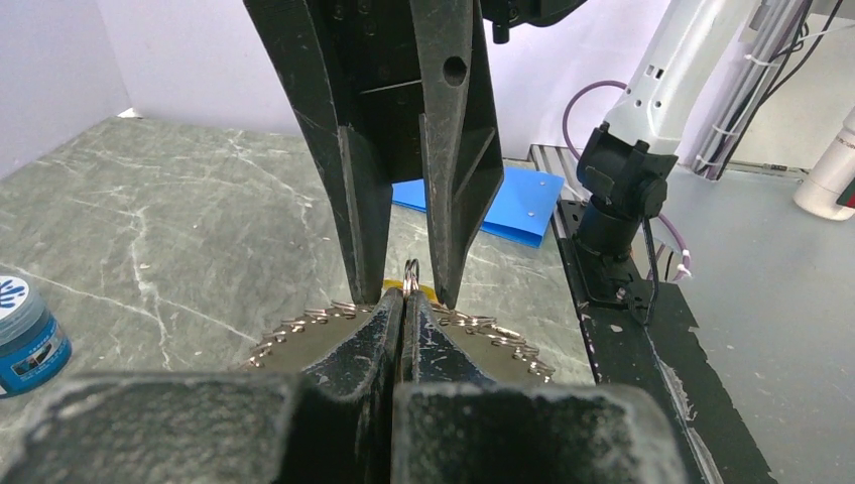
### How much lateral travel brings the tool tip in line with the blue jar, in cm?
28.6 to the left

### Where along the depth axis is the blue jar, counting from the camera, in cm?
32.0

